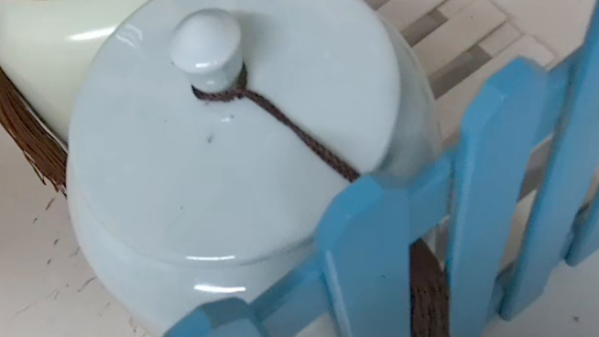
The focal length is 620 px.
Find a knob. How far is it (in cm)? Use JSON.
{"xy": [207, 51], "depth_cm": 16.6}
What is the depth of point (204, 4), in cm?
19.3
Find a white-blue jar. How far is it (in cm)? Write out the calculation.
Position in the image: (180, 267)
Opposite edges: (79, 244), (376, 13)
Size in pixels = √((376 − 79)² + (244 − 13)²) = 376 px
True size ≈ 10.8 cm
Distance = focal length × true size / size in pixels = 620 × 10.8 / 376 = 17.8 cm
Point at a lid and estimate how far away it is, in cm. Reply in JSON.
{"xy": [303, 36], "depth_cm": 18.2}
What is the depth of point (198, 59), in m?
0.167
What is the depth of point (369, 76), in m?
0.175
